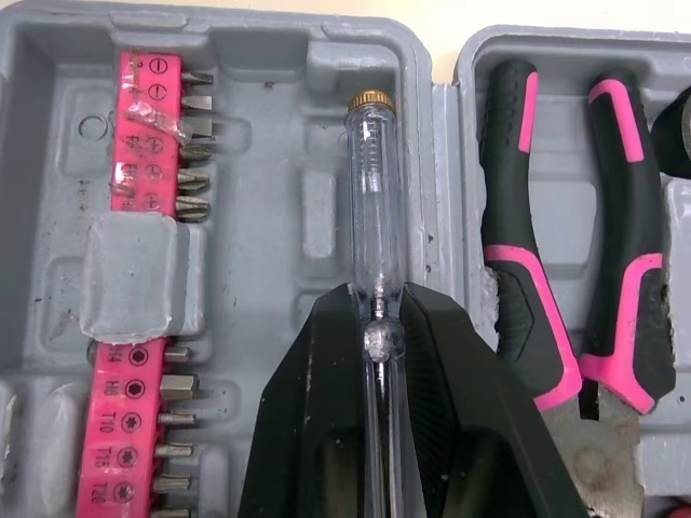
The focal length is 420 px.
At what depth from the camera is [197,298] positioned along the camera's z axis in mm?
106

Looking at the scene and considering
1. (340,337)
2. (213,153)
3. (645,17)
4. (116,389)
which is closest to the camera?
(340,337)

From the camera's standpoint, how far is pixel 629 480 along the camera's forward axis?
4.17 inches

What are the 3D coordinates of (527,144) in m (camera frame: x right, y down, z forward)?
(0.050, -0.033, 0.116)

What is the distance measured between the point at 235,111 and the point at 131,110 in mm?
29

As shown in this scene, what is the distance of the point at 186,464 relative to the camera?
0.340 feet

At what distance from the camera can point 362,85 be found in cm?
12.0

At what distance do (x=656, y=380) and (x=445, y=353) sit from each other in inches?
3.02

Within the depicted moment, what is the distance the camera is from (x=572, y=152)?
0.433 ft

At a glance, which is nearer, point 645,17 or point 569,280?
point 569,280

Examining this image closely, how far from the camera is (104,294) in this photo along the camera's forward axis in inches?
3.98

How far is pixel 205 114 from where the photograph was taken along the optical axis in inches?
4.81

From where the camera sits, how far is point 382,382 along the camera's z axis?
0.319ft

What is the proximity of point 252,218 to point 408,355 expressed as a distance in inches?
2.37

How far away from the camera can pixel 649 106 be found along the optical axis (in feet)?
0.424

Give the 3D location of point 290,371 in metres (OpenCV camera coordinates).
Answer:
(-0.009, 0.018, 0.070)

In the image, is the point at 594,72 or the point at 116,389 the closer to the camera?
the point at 116,389

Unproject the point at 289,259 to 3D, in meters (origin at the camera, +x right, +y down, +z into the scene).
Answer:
(-0.016, -0.001, 0.120)

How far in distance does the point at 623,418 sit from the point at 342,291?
0.266 feet

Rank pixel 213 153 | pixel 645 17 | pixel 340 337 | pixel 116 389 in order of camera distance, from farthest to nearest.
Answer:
pixel 645 17, pixel 213 153, pixel 116 389, pixel 340 337

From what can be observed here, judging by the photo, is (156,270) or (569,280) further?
(569,280)

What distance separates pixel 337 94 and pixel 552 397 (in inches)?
3.96
